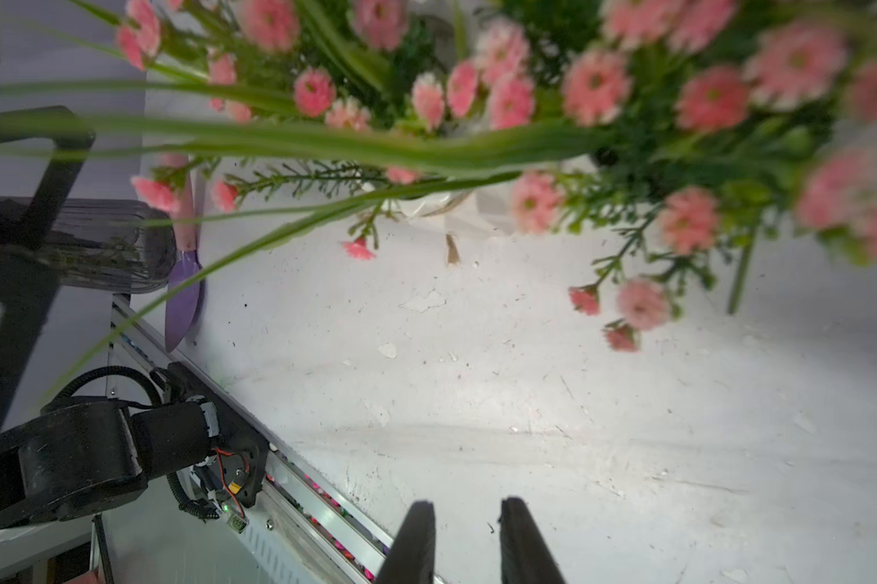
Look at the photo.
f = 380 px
### In the real world, how wide is the pink plant near (596,89) (centimetres)?
about 1.1 cm

